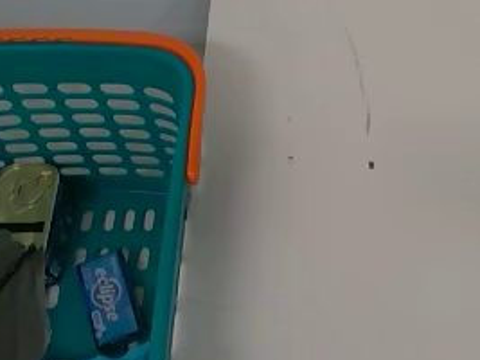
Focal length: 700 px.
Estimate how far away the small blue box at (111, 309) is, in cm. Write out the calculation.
True size ≈ 8.2 cm
Edge pixels: (98, 259), (123, 353)
Size in the image = sqrt((123 - 98)^2 + (353 - 259)^2) = 97 px
Distance from the camera = focal length * true size / size in the image = 700 * 8.2 / 97 = 59.2 cm
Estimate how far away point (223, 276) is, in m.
0.46
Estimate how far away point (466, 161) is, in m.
0.50
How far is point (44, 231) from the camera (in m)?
0.57
